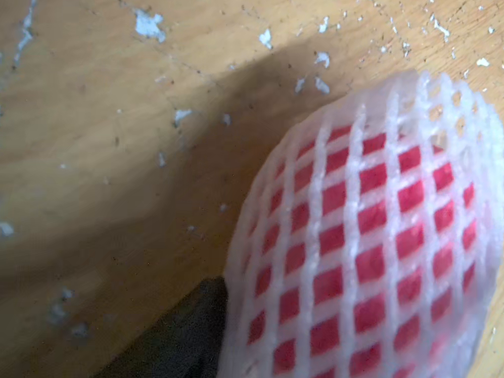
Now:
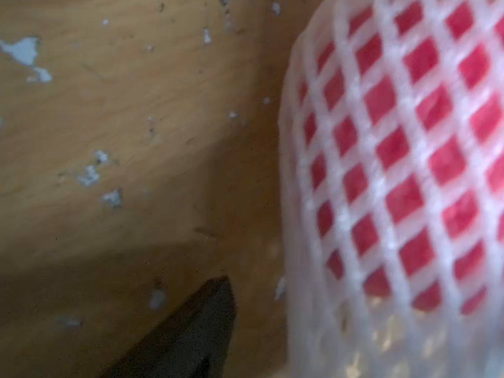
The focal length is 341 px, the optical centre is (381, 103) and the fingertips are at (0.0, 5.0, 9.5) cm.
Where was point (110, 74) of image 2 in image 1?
[70, 214]
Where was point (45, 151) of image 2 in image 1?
[11, 299]
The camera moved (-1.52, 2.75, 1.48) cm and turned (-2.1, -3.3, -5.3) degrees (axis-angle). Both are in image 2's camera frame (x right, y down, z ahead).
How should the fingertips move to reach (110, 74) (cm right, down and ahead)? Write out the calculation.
In image 1: (70, 214)
Lens distortion: small, but non-square pixels can throw off triangulation
Depth by eye ≈ 9.8 cm
Right of the camera = (x − centre x) × depth ÷ focal length = (110 − 381) × 9.8 ÷ 341 = -7.8 cm
Down from the camera = (y − centre y) × depth ÷ focal length = (74 − 103) × 9.8 ÷ 341 = -0.8 cm
Offset = (right, down, depth) − fingertips = (-7.8, -0.8, 9.8) − (0.0, 5.0, 9.5) = (-7.8, -5.8, 0.3) cm
Between the fingers? no
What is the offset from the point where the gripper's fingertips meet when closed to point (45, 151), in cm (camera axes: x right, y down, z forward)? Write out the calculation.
In image 1: (11, 299)
Lens distortion: small, but non-square pixels can throw off triangulation
Depth by eye ≈ 9.1 cm
Right of the camera = (x − centre x) × depth ÷ focal length = (45 − 381) × 9.1 ÷ 341 = -9.0 cm
Down from the camera = (y − centre y) × depth ÷ focal length = (151 − 103) × 9.1 ÷ 341 = 1.3 cm
Offset = (right, down, depth) − fingertips = (-9.0, 1.3, 9.1) − (0.0, 5.0, 9.5) = (-9.0, -3.7, -0.4) cm
Between the fingers? no
